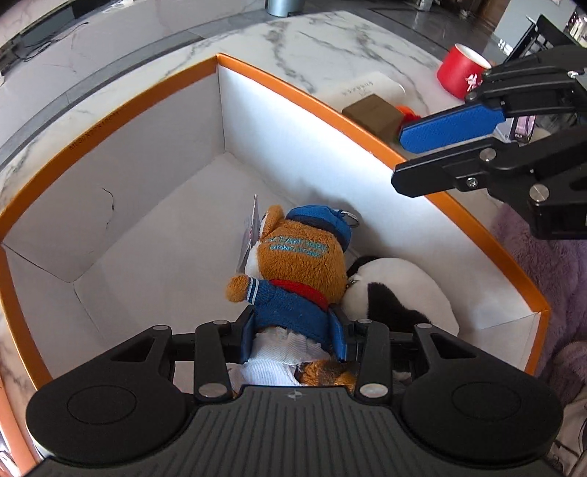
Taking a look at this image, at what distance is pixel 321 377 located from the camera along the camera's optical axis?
10.9 centimetres

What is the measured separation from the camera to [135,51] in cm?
106.3

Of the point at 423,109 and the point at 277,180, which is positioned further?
the point at 423,109

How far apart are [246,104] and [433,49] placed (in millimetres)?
2171

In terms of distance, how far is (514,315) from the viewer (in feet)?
0.446

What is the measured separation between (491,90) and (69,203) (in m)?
0.266

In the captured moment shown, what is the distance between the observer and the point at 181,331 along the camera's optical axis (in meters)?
0.195

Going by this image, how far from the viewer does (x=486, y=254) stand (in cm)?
13.1

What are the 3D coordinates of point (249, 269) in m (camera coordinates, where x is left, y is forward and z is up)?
(0.025, 0.153, -0.013)

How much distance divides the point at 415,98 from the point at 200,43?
0.390 metres

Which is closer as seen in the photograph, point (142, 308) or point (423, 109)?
point (142, 308)

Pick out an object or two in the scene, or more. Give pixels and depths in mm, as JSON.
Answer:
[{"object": "teddy bear", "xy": [293, 271], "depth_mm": 147}, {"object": "black-and-white plush toy", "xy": [396, 289], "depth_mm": 155}, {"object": "red cup", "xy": [460, 69], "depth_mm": 343}, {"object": "orange-rimmed box", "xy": [121, 109], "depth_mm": 138}]

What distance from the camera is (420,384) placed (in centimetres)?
5.7

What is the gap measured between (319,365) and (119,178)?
0.189 meters

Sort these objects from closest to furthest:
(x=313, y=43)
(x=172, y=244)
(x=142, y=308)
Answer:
(x=142, y=308), (x=172, y=244), (x=313, y=43)

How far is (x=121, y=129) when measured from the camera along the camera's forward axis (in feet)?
0.486

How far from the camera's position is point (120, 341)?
0.182m

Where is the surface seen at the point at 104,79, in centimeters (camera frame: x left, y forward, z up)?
(97.2, 95.0, 85.0)
